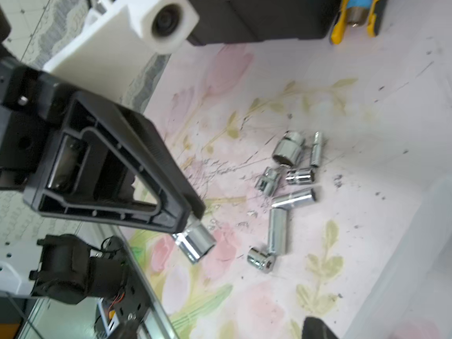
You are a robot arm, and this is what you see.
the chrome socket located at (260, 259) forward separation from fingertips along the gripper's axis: 166mm
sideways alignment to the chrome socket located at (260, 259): right: 48mm
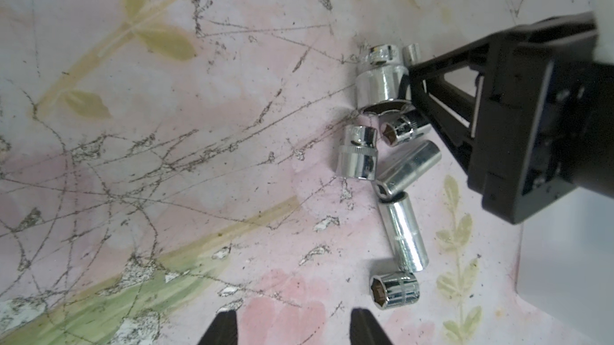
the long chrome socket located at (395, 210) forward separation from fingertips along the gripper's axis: 91mm
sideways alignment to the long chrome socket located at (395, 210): right: 64mm
